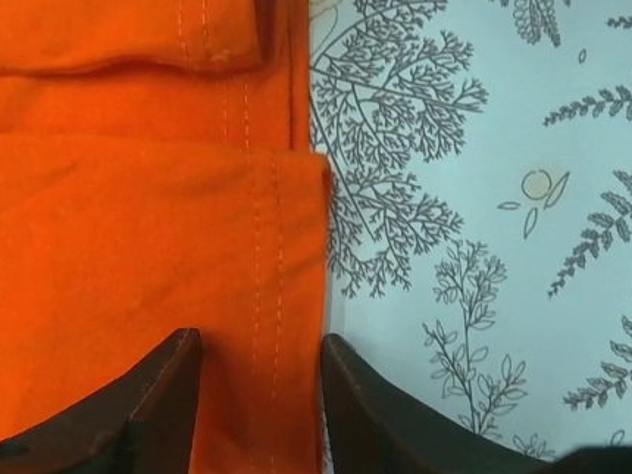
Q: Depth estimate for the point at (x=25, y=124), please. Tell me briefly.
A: About 153 millimeters.
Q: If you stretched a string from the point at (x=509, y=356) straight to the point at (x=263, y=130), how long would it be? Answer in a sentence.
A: That's roughly 86 millimeters.
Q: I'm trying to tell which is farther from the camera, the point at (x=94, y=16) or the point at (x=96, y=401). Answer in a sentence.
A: I think the point at (x=94, y=16).
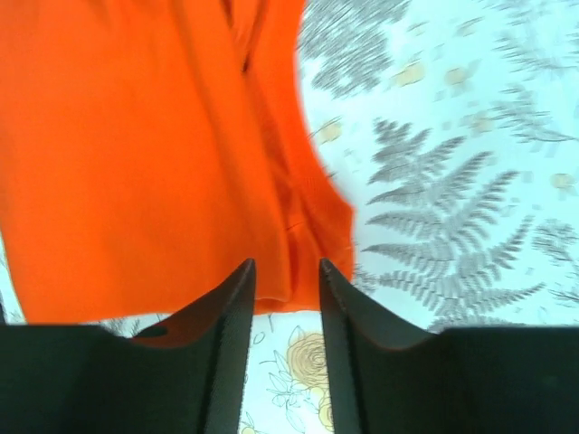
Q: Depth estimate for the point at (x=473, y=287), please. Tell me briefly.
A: About 222 millimeters.
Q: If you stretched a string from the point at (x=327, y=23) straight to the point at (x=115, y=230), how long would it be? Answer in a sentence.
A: That's roughly 184 millimeters.
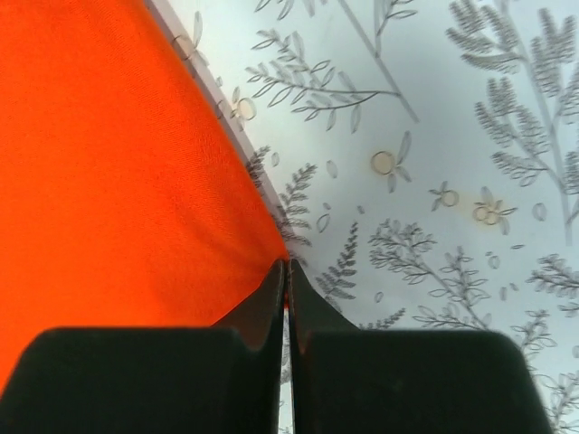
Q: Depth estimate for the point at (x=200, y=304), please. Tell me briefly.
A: About 165 millimeters.
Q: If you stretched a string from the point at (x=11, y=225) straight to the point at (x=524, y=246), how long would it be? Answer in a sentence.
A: That's roughly 223 millimeters.
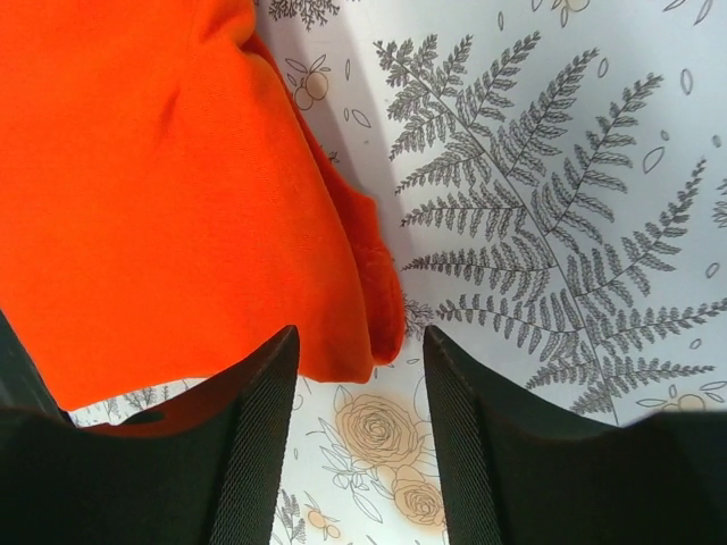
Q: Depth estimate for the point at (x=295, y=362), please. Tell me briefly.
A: About 140 millimeters.
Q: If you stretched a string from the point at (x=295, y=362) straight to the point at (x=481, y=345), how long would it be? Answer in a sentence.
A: That's roughly 77 millimeters.
